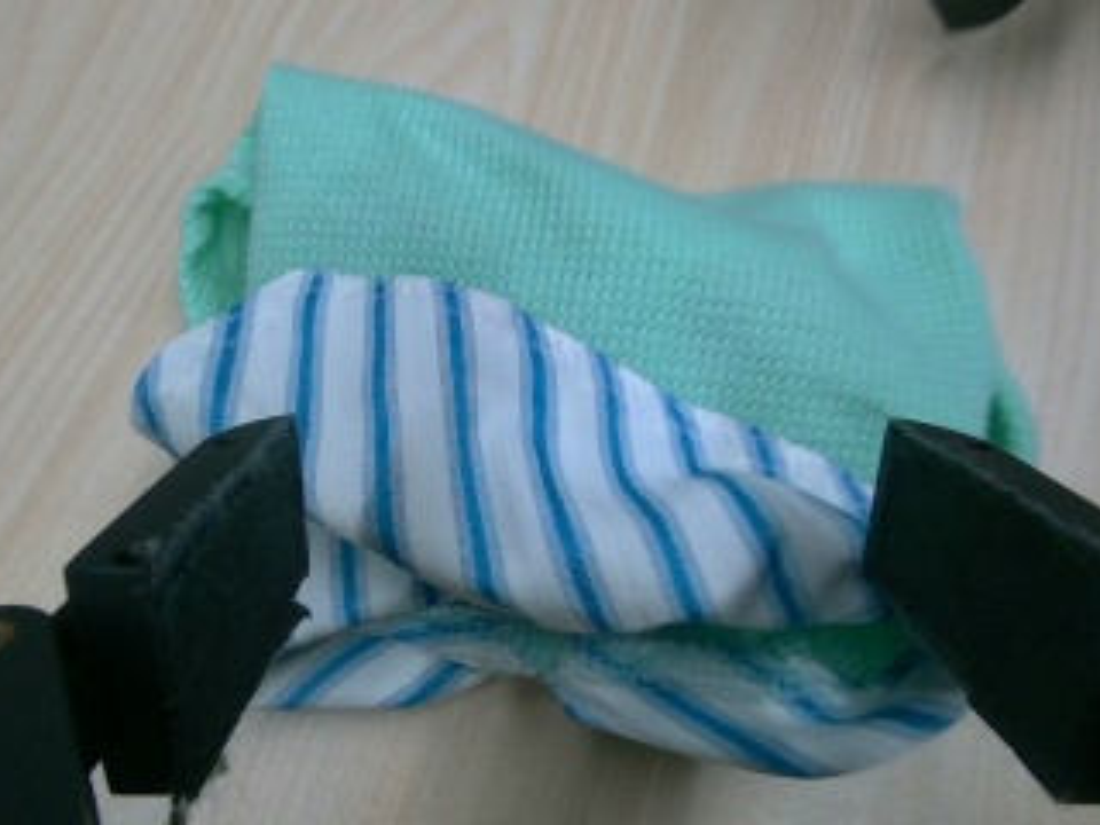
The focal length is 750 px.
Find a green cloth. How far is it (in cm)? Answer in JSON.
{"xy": [782, 300], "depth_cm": 13.5}
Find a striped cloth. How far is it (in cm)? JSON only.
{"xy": [575, 537], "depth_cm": 11.0}
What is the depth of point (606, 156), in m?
0.19
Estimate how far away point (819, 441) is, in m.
0.14
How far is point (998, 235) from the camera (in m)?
0.18
